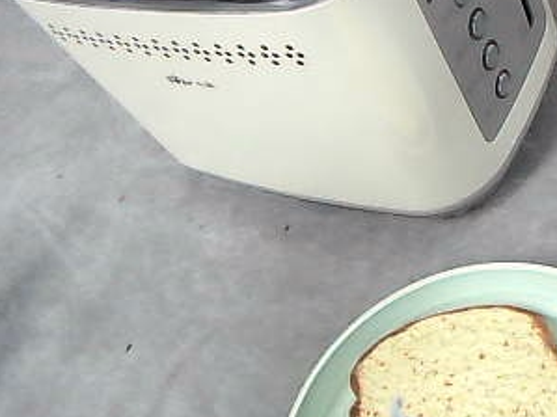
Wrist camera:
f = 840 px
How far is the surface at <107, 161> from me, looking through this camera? ~65.2 centimetres
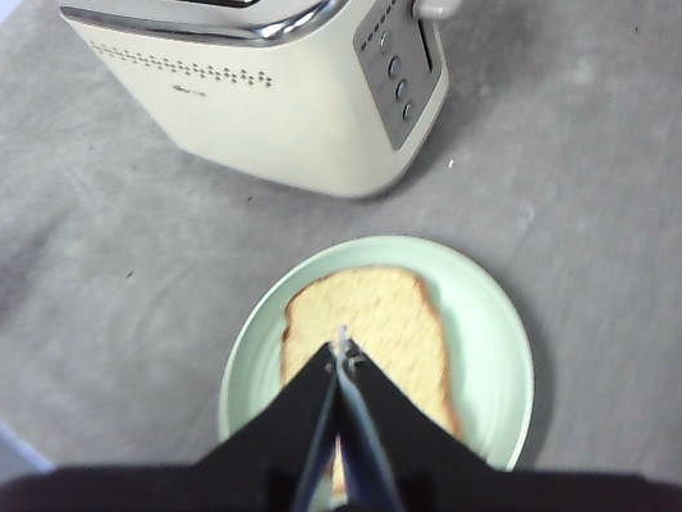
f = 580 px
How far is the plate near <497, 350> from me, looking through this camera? ~36.7 centimetres
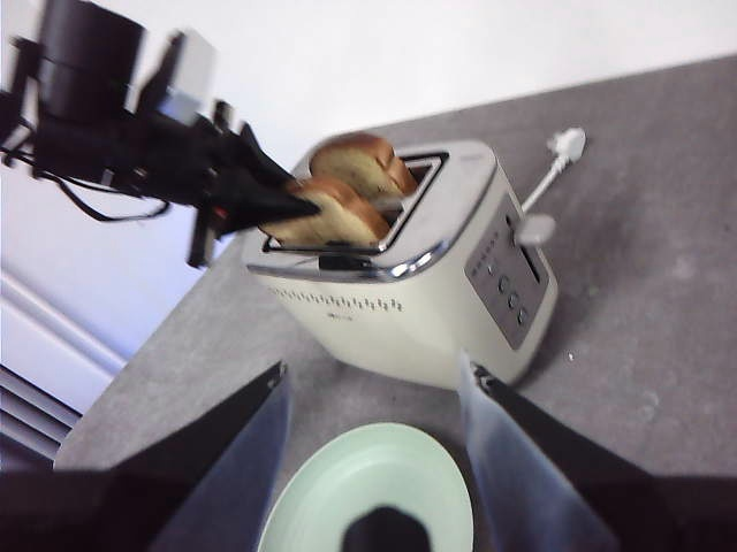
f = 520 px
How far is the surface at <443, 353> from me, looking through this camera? ~41.8 centimetres
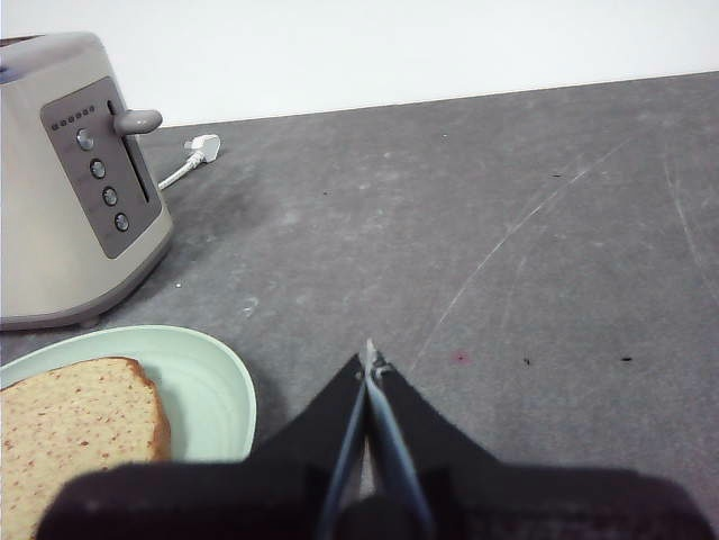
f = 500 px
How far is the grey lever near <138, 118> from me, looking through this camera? ~36.7 centimetres
